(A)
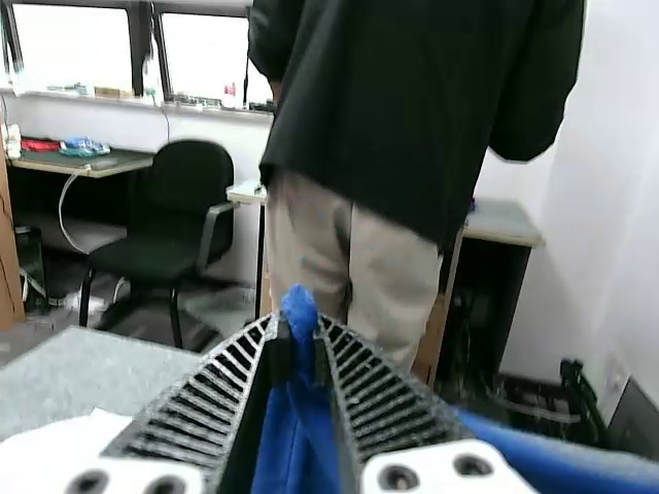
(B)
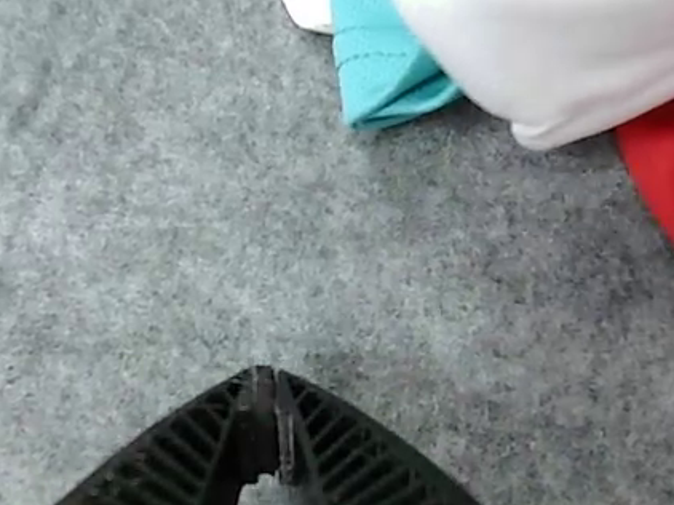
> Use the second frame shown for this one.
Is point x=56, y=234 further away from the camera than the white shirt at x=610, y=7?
Yes
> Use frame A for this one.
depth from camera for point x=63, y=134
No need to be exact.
Approximately 2.2 m.
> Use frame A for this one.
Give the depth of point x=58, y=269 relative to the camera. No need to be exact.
The depth is 2.3 m.
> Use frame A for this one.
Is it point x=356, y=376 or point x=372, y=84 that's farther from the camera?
Point x=372, y=84.
